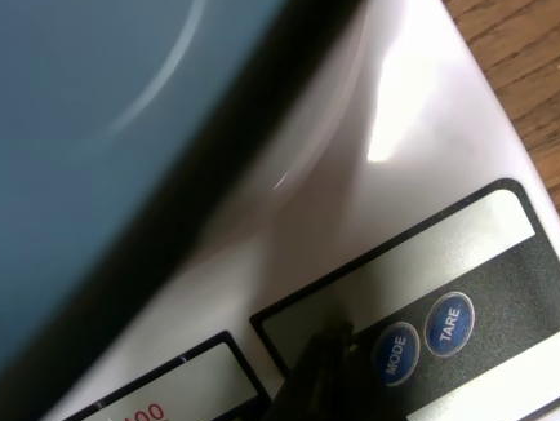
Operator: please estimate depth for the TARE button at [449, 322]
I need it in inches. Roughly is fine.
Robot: Depth: 4 in.
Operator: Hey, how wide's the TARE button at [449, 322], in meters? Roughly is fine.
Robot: Around 0.01 m, I'd say.
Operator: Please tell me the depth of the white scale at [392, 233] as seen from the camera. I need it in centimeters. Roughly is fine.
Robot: 9 cm from the camera.
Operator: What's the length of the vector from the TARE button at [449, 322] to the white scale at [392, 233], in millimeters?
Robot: I get 25 mm.
